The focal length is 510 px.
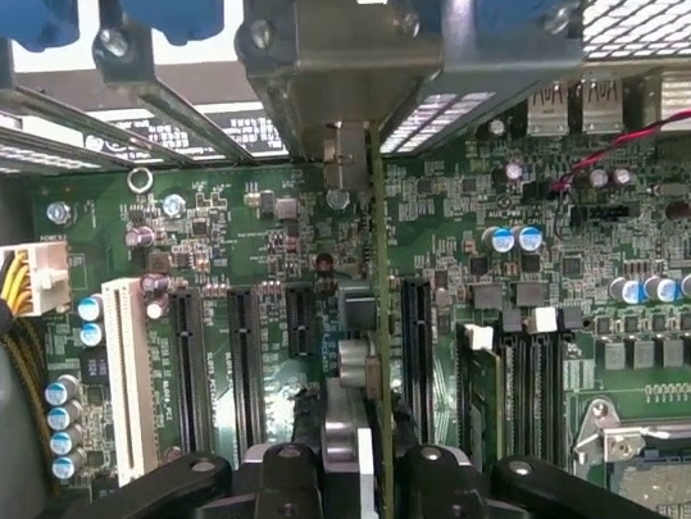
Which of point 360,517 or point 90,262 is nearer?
point 360,517

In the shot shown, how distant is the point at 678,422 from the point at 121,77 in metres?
0.213

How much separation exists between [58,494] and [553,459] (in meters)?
0.183

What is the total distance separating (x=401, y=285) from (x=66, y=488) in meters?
0.144

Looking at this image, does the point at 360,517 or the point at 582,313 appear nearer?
the point at 360,517

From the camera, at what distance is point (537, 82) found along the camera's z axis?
0.265 ft

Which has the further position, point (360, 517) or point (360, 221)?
point (360, 221)

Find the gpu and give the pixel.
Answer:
(378,326)

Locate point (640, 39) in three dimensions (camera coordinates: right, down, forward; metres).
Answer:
(0.074, -0.055, 0.128)

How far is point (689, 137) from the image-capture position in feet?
0.535

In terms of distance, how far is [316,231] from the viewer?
0.591 ft

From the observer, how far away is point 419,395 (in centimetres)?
18.2

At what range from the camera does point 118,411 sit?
16.9 cm

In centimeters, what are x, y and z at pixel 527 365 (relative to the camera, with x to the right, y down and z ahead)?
(6.5, 3.8, 18.4)

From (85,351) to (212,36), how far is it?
0.483ft

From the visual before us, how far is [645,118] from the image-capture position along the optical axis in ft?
0.529

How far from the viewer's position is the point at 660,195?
0.183 m

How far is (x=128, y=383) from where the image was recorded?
16.9 cm

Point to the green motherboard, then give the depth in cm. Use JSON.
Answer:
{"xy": [257, 251], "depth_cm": 18.0}
